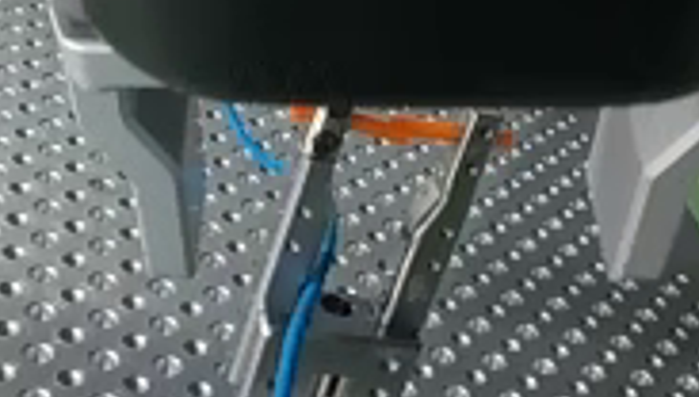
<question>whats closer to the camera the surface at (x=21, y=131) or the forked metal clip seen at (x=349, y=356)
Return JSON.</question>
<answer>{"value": "forked metal clip seen at (x=349, y=356)"}</answer>
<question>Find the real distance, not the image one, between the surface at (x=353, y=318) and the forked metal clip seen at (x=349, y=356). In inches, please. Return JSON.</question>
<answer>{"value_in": 0.3}</answer>
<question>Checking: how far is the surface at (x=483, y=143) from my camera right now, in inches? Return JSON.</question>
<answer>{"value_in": 7.5}</answer>
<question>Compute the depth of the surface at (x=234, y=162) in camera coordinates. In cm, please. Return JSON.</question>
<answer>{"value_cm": 48.5}</answer>
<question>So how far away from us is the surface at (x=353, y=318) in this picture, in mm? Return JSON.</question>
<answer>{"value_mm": 204}</answer>
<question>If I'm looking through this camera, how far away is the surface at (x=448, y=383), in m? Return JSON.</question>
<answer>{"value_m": 0.400}</answer>
